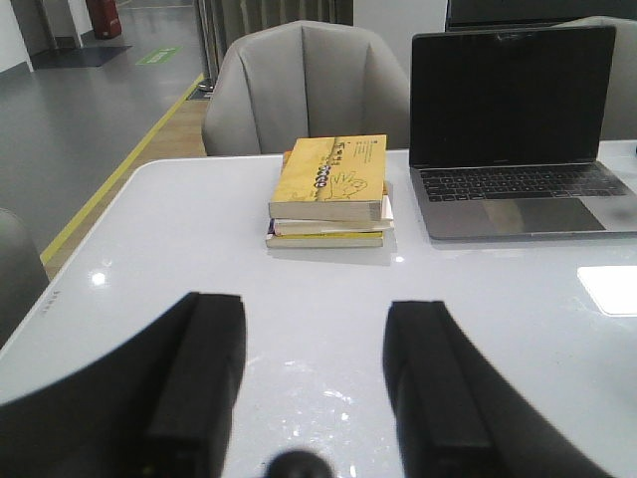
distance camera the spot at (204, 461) approximately 7.4 centimetres
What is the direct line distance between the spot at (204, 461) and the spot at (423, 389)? approximately 3.6 centimetres
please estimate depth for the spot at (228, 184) approximately 80.5 centimetres
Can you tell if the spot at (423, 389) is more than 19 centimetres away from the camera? nope
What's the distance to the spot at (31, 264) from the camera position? approximately 73.8 centimetres
